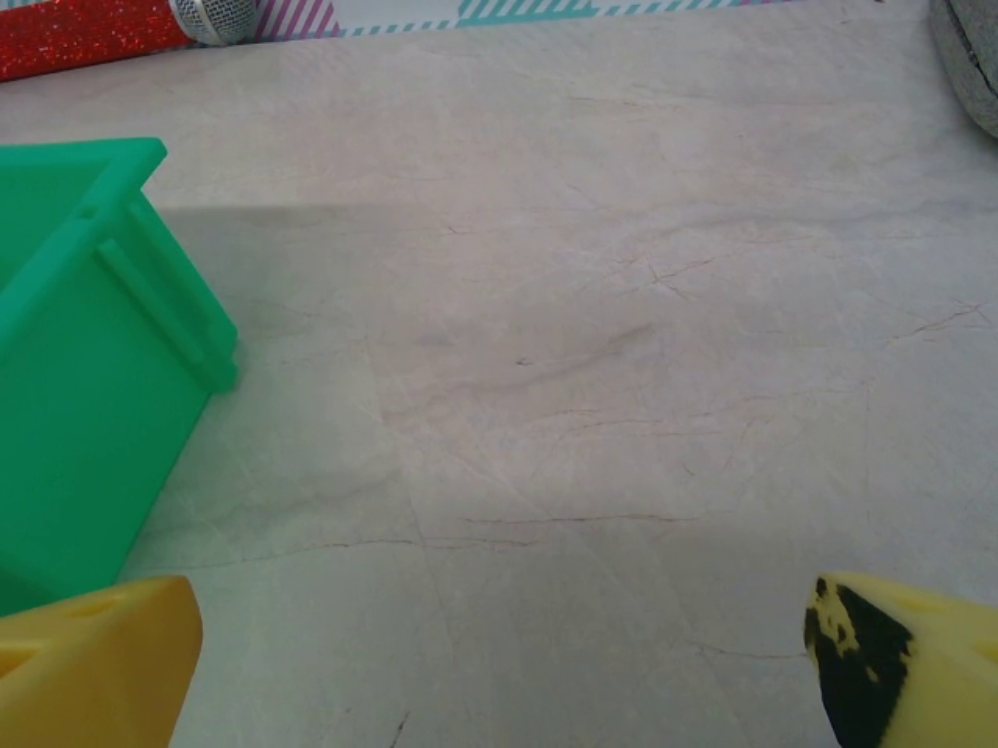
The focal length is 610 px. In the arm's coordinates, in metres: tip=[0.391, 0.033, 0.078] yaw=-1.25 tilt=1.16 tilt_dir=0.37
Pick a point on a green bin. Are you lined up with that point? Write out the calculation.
Green bin: at (116, 335)
Going straight down, the gripper lands at: (536, 704)
Gap right in the image ≈ -0.107 m
Gap up in the image ≈ 0.083 m
Image right, in the arm's axes = (cos(yaw), sin(yaw)) = (cos(-1.25), sin(-1.25)) = (0.315, -0.949)
Image up, in the arm's axes = (-sin(yaw), cos(yaw)) = (0.949, 0.315)
Move = gap right × image right + gap up × image up = -0.107 × (0.315, -0.949) + 0.083 × (0.949, 0.315) = (0.045, 0.128) m
Goal = tip + move = (0.391, 0.033) + (0.045, 0.128) = (0.436, 0.161) m
Length of the move = √(0.045² + 0.128²) = 0.136 m
Lined up (within 0.02 m)? 0.136 ≥ 0.02, so no
